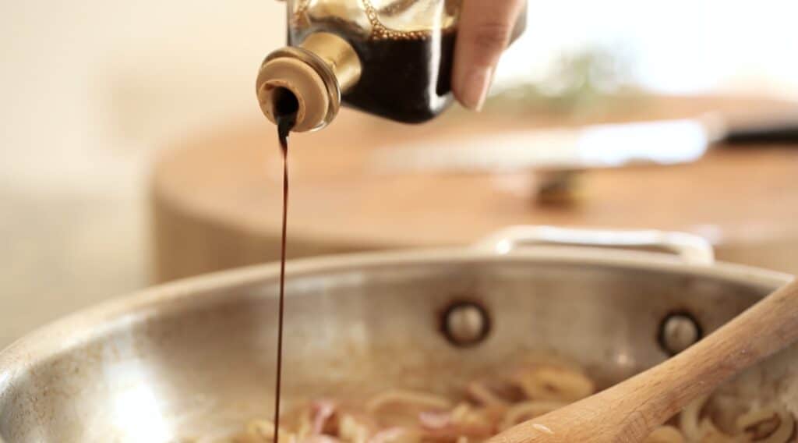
Operator: what is distance between the pan handle seen at 602,240 and the metal rivet on pan seen at 465,323
Options: 5.2 cm | 9.7 cm
Robot: 9.7 cm
Operator: distance point 355,19 and point 392,297
Options: 22.7 cm | 5.3 cm | 14.0 cm | 8.6 cm
Robot: 14.0 cm
Operator: Can you tell how far the pan handle seen at 602,240 is from the camera?
Options: 76.6 cm | 41.3 cm
Robot: 76.6 cm
Operator: Compute the depth of point 759,242 in camera coordinates.
Options: 191.8 cm | 99.3 cm
Robot: 99.3 cm
Operator: Point 580,376 is how far from point 759,242?
Options: 33.0 cm | 265.6 cm | 66.1 cm | 132.5 cm
Robot: 33.0 cm
Operator: What's the z-distance of the metal rivet on pan seen at 465,323 from the camera?
Options: 35.3 cm | 70.4 cm | 24.9 cm | 49.8 cm
Robot: 70.4 cm
Operator: What's the camera's distance to point 392,297?
Options: 69.9 cm | 268.2 cm | 137.0 cm
Robot: 69.9 cm
